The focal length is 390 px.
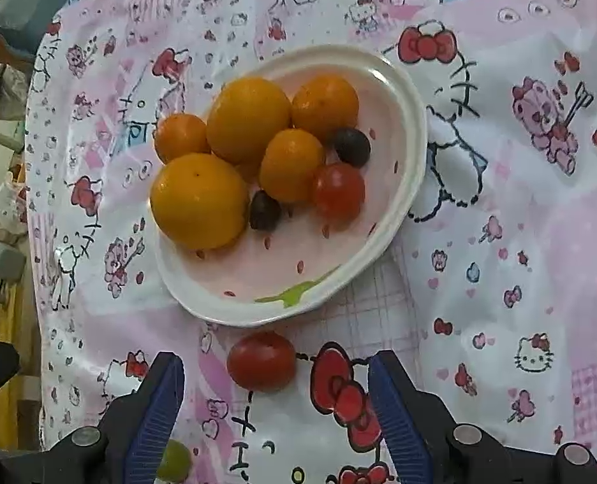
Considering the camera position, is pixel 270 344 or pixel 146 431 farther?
pixel 270 344

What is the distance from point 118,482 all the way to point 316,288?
137 mm

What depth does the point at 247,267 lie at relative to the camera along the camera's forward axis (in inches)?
9.57

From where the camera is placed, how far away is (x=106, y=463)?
0.066 meters

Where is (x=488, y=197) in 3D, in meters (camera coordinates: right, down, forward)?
(0.090, -0.022, 0.171)

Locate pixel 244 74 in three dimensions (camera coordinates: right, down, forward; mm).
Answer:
(-40, -129, 281)

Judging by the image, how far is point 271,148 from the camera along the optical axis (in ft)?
0.729

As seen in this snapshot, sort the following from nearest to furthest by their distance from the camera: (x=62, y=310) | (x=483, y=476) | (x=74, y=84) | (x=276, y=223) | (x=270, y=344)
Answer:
(x=483, y=476) < (x=270, y=344) < (x=276, y=223) < (x=62, y=310) < (x=74, y=84)

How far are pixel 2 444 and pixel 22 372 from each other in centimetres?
31.4

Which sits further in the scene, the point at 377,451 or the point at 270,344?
the point at 270,344

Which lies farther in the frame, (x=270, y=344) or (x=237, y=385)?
(x=237, y=385)

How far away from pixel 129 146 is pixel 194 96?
78mm

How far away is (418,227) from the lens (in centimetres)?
19.1

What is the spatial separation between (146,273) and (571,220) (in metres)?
0.281

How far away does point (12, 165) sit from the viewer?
6.924ft

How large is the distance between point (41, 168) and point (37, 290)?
0.164 meters

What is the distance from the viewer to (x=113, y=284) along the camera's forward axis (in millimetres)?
298

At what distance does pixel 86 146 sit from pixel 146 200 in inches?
5.47

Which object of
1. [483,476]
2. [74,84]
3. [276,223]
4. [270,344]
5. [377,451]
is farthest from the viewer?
[74,84]

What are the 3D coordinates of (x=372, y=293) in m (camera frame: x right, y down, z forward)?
(0.038, 0.026, 0.197)

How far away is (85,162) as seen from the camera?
1.176 ft

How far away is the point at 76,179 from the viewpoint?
352 mm

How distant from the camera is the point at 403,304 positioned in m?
0.186
